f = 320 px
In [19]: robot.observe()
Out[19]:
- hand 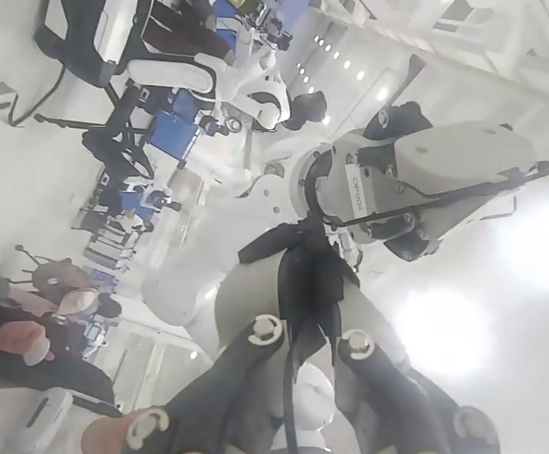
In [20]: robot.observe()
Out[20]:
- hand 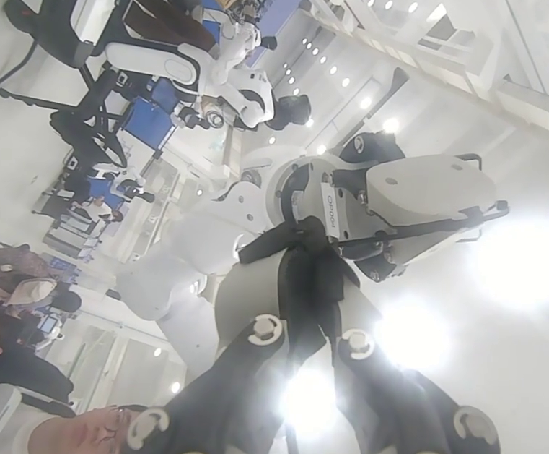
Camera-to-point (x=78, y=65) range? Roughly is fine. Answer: 199 cm
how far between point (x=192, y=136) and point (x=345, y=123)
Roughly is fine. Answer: 310 cm
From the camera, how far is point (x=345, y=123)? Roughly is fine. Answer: 687 cm
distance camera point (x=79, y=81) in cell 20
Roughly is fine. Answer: 295 cm
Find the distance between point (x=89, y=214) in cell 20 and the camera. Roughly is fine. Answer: 516 cm
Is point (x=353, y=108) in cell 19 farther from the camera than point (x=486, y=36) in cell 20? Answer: yes
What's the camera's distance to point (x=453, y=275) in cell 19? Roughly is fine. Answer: 432 cm
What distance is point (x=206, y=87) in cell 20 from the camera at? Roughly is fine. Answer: 211 cm
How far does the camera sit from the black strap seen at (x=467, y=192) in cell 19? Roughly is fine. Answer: 12 cm
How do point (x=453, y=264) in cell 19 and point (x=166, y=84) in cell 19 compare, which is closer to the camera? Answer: point (x=166, y=84) in cell 19
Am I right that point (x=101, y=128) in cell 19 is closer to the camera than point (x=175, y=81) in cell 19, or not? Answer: no
